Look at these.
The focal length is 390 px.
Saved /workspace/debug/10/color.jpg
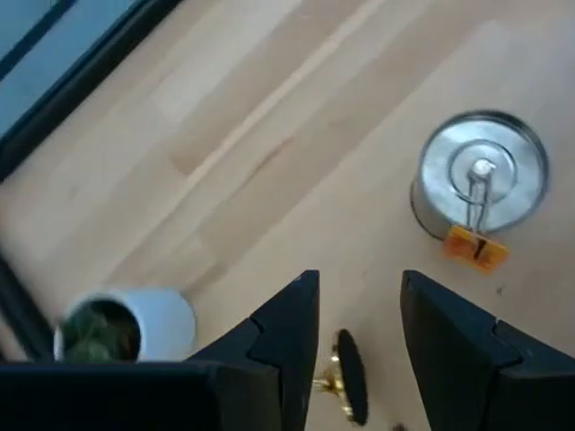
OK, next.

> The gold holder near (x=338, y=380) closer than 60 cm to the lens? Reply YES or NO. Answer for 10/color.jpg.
YES
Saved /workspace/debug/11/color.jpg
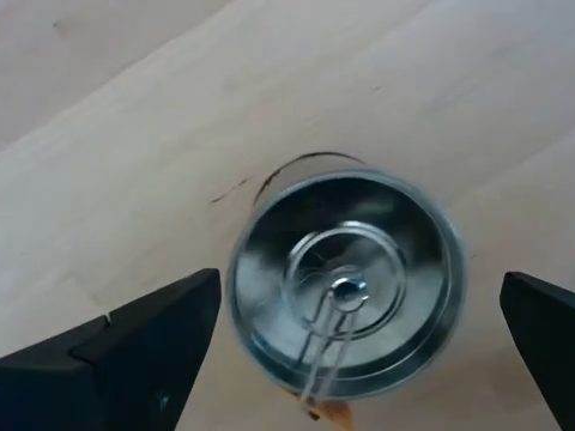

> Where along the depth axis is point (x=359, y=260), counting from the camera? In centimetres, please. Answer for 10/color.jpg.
31.6 cm
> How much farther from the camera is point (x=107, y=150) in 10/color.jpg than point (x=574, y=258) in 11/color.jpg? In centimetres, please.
19.1 cm
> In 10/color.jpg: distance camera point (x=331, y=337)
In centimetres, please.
31.3 cm
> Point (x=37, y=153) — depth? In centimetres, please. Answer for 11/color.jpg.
19.8 cm
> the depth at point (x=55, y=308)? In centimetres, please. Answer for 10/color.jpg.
38.3 cm
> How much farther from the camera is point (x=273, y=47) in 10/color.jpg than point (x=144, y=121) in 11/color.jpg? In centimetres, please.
17.3 cm
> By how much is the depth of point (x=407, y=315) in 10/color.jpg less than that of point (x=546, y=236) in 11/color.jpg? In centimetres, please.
10.7 cm
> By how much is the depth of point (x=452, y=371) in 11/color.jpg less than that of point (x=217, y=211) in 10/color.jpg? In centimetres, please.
13.6 cm
